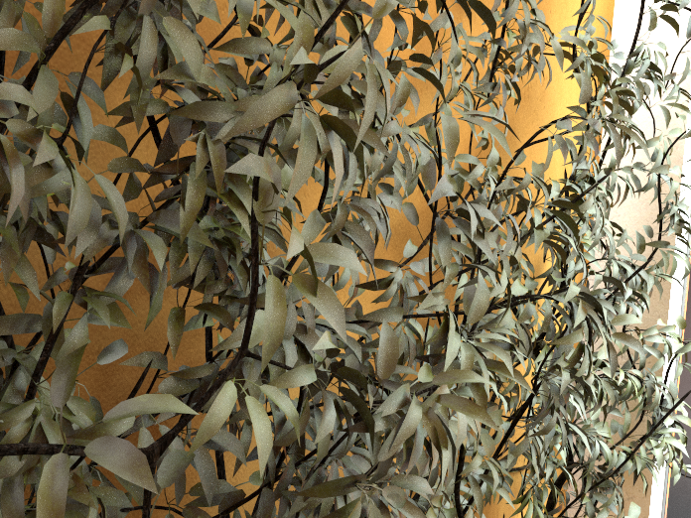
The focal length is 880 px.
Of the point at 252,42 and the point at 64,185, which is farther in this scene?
the point at 252,42

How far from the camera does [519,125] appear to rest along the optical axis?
7.65 feet

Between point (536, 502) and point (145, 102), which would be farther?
point (536, 502)

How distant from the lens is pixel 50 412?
988 millimetres

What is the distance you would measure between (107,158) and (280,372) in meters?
0.41

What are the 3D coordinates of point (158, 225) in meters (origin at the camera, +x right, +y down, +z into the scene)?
(-0.21, -0.04, 0.99)

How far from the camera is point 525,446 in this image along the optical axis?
4.66 feet

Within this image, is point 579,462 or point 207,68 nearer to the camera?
point 207,68

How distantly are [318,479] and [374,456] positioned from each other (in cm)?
12

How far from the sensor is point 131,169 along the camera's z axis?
0.97 metres

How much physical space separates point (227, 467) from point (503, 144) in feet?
2.59

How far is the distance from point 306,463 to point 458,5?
122 centimetres

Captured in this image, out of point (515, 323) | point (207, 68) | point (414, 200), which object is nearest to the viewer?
point (207, 68)

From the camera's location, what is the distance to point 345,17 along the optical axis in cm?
128

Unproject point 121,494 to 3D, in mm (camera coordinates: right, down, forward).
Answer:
(-265, 280, 1026)

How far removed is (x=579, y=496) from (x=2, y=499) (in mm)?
1572

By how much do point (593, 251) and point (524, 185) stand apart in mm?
1228

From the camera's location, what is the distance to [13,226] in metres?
0.88

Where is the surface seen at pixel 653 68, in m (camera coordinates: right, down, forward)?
(0.76, -0.47, 2.22)

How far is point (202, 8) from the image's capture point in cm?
99

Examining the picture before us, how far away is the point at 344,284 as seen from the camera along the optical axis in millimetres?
1448

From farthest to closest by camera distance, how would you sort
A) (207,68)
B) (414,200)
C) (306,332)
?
(414,200), (306,332), (207,68)

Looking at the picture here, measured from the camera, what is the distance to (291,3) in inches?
43.7
